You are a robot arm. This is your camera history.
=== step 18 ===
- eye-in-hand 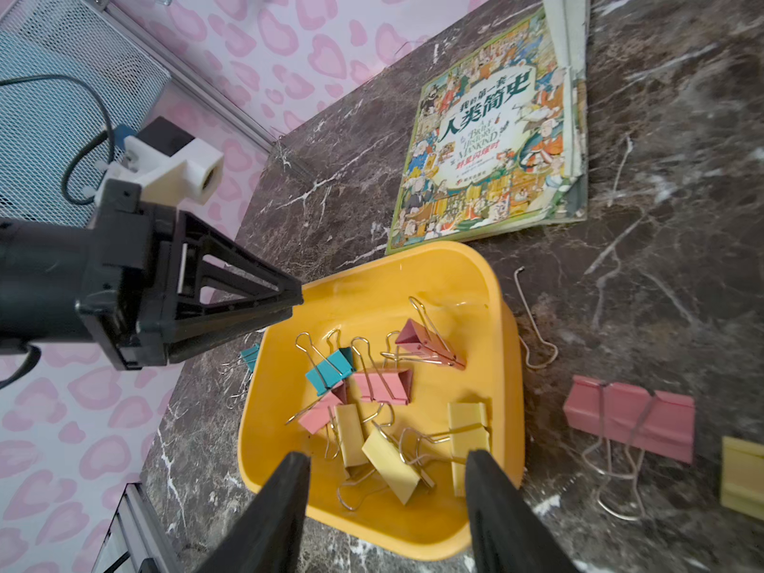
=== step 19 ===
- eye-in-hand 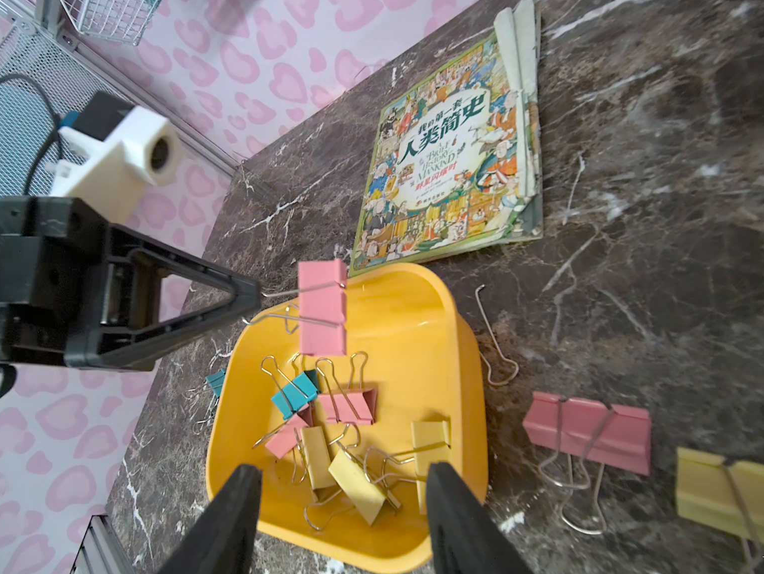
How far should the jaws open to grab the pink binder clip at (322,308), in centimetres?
My estimate is 2.8 cm.

